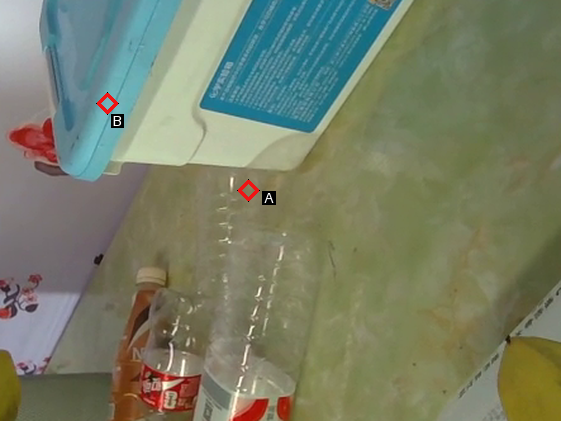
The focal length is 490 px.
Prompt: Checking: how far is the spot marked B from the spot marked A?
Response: The real-world distance between the spot marked B and the spot marked A is approximately 21.2 centimeters.

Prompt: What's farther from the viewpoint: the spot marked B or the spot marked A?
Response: Looking at the spot marked B and the spot marked A, the one further back is the spot marked A.

